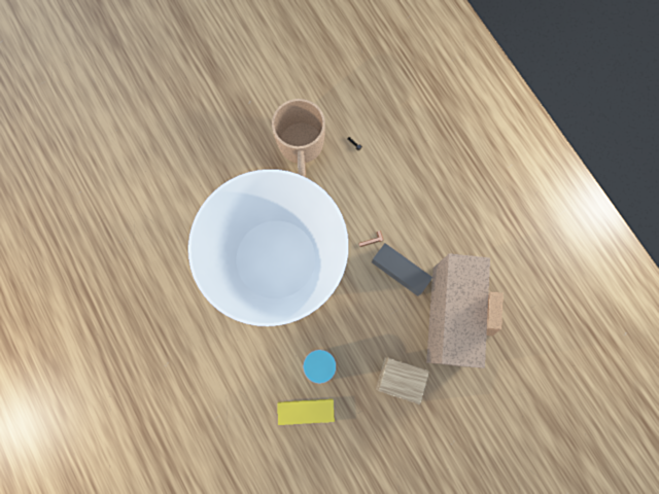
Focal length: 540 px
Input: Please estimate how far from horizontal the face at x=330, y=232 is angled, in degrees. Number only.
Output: 67
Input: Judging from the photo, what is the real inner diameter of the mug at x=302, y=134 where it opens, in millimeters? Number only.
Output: 70
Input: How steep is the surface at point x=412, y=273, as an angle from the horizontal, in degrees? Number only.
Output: 0
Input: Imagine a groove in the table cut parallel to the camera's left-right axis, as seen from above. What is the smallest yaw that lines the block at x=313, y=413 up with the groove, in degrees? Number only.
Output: 3
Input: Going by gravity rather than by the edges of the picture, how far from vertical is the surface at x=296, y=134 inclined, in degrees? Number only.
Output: 90
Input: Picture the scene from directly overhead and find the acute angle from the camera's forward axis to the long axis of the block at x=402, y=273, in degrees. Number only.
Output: 53
